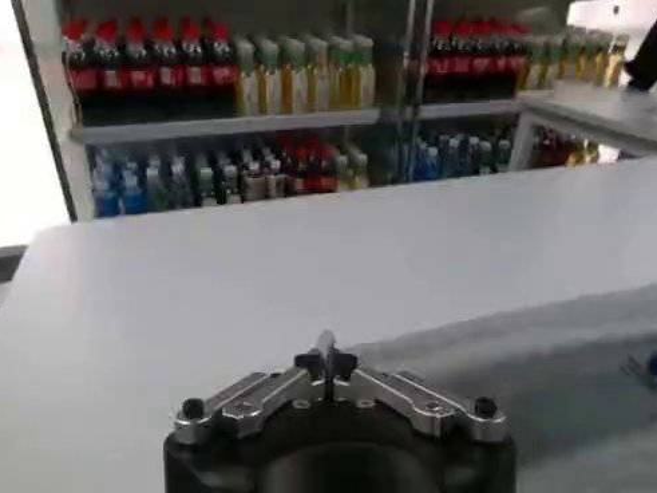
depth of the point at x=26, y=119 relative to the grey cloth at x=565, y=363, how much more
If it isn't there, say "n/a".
Roughly 1.254m.
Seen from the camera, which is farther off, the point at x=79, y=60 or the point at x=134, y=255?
The point at x=79, y=60.
